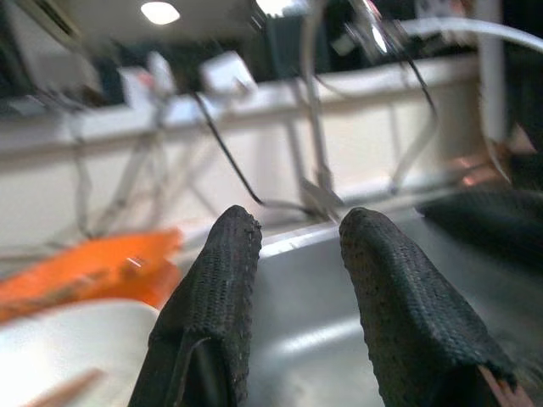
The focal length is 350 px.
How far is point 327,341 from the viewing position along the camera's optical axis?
0.531 meters

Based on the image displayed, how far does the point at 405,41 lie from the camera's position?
0.363 m

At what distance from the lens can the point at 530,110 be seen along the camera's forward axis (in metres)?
0.505

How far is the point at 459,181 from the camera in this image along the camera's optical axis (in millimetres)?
670

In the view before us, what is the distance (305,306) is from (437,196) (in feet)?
1.011

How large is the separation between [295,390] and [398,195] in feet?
1.265

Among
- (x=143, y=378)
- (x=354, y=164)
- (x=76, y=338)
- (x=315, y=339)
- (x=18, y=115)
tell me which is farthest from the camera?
(x=354, y=164)

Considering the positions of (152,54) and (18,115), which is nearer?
(18,115)

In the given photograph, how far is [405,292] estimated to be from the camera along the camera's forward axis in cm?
6.4

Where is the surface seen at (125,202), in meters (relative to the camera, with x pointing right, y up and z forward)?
(-0.240, 0.005, 0.544)

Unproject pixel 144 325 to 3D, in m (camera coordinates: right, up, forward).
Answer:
(-0.082, -0.075, 0.213)

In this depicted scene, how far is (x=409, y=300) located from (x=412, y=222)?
1.748 ft

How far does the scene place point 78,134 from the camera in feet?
1.595

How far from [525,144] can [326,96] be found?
1.046 feet

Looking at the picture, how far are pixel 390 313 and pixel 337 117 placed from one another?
57.4cm

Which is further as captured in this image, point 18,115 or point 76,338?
point 18,115

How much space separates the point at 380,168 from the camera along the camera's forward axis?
0.651 meters

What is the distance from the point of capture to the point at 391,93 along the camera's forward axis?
0.618m

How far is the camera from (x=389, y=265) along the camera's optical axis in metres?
0.071

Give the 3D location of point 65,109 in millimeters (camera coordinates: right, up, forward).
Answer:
(-292, 134, 470)

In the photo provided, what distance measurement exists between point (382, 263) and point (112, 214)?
549mm

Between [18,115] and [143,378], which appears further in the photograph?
[18,115]

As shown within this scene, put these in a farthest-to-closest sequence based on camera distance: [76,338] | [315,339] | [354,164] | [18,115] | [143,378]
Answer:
[354,164] → [315,339] → [18,115] → [76,338] → [143,378]
